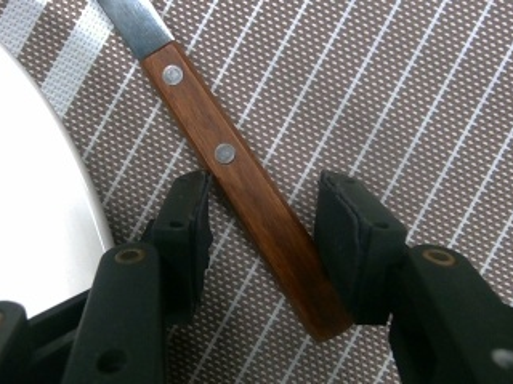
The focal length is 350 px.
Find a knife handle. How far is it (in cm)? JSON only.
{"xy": [274, 228], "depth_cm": 9.3}
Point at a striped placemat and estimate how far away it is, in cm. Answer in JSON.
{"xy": [409, 93], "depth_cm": 11.2}
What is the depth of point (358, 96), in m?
0.112
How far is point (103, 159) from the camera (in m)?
0.112
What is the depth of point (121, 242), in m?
0.109
